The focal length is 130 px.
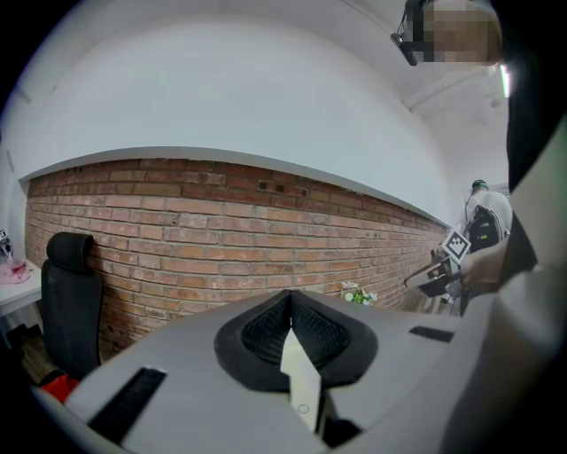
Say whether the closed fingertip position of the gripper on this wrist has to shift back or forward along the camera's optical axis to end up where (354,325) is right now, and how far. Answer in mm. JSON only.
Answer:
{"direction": "back", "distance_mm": 59}

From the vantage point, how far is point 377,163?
23.96 inches

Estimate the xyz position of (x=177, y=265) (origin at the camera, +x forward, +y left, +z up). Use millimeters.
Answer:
(429, 431, -154)

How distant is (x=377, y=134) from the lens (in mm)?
635

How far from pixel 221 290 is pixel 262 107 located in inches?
28.94

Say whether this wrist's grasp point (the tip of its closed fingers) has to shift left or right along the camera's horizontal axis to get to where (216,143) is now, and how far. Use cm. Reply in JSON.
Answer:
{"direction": "left", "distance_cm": 23.2}

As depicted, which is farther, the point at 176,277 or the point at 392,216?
the point at 392,216

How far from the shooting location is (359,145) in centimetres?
56.2

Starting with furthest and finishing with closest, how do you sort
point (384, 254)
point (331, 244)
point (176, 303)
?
point (384, 254) → point (331, 244) → point (176, 303)

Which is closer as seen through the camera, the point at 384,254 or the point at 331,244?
the point at 331,244

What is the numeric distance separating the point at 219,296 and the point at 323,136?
796 mm

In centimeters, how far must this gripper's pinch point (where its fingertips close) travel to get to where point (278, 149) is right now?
45.0

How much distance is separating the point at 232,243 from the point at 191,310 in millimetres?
346

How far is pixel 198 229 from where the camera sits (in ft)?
1.52

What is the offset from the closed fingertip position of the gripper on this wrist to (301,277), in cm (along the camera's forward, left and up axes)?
(48.9, -6.0, -18.3)

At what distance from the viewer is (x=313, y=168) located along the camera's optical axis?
18.74 inches

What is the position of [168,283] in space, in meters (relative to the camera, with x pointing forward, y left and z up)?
(0.411, 0.477, -0.229)

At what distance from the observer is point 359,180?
549 mm

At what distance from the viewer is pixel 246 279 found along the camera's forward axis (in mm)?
518

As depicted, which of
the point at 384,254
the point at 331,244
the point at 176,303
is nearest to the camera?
the point at 176,303

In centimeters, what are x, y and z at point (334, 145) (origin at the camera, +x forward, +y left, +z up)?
(50.6, -20.3, 34.7)

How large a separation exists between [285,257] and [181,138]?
0.60 meters

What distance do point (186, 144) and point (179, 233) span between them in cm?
32.6

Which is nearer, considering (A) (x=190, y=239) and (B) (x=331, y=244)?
(A) (x=190, y=239)

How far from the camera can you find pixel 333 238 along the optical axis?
2.181 feet

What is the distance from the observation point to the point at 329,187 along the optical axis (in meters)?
0.67

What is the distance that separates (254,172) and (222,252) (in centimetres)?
35.6
